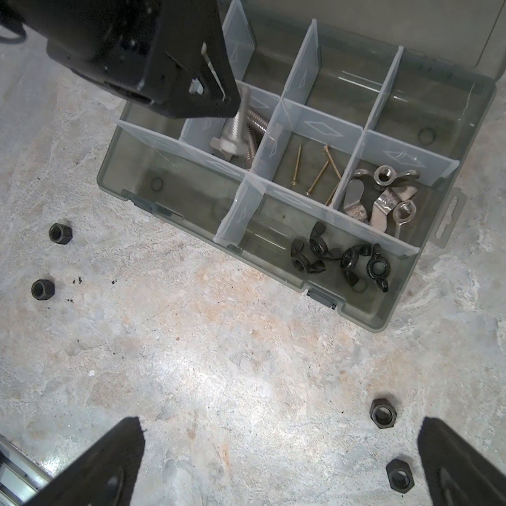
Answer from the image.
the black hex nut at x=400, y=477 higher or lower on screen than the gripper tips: Lower
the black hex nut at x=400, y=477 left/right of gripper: Right
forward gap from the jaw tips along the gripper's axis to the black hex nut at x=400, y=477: 9 cm
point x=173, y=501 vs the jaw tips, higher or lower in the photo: Lower
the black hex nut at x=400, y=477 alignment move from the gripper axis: Right: 11 cm, down: 18 cm
